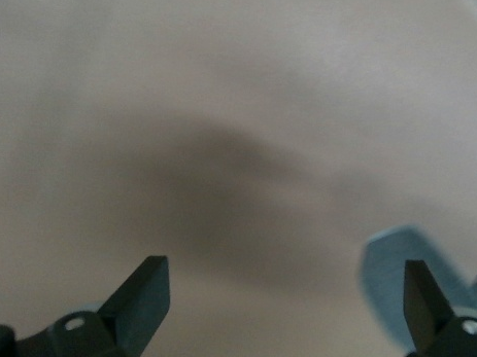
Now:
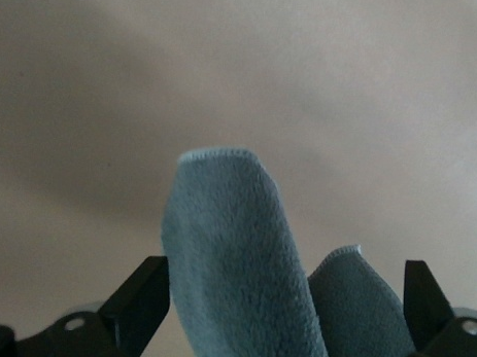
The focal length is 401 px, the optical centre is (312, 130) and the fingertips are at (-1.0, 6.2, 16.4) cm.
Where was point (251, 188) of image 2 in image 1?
[423, 248]
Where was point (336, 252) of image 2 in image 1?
out of view
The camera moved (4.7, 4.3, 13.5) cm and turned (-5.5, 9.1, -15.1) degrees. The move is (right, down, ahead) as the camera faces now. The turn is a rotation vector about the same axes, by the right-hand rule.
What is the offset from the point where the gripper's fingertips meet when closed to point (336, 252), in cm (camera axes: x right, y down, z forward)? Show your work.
Match in image 1: out of view, so can't triangulate
Depth by eye ≈ 22.5 cm
Right of the camera = (x − centre x) × depth ÷ focal length = (336 − 312) × 22.5 ÷ 401 = 1.3 cm
Down from the camera = (y − centre y) × depth ÷ focal length = (252 − 130) × 22.5 ÷ 401 = 6.8 cm
Offset = (right, down, depth) − fingertips = (1.3, 6.8, 22.5) − (-1.0, 6.2, 16.4) = (2.3, 0.6, 6.1) cm
If I closed now, would that point be between the fingertips? no
